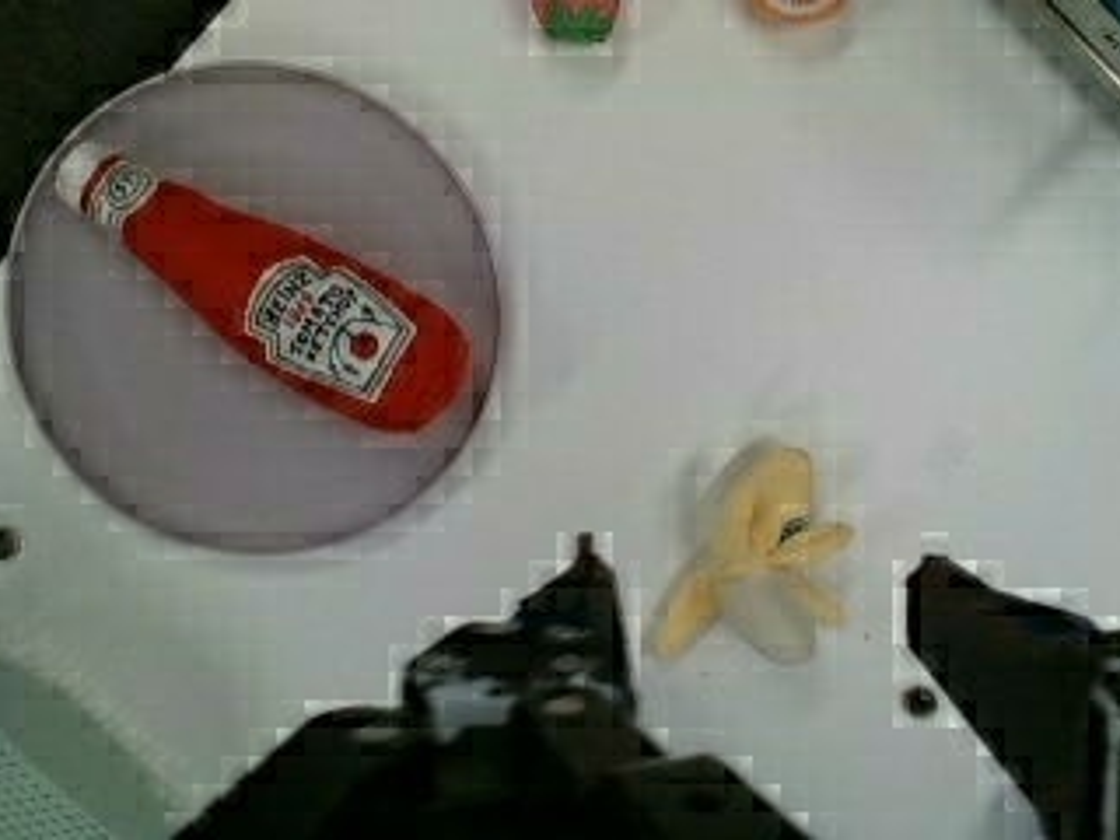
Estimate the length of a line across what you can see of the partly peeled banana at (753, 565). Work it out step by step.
Actual size: about 7.8 cm
Edges: (703, 540), (840, 609)
Size in pixels = sqrt((840 - 703)^2 + (609 - 540)^2) = 153 px
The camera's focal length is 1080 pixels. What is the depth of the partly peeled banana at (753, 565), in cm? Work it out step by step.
Distance from the camera = focal length * actual size / size in pixels = 1080 * 7.8 / 153 = 55.1 cm
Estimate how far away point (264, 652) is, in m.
0.56
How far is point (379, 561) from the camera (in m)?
0.56
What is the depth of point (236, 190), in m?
0.56
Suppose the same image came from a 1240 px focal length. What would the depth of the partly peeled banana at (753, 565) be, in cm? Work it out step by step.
Distance from the camera = focal length * actual size / size in pixels = 1240 * 7.8 / 153 = 63.2 cm
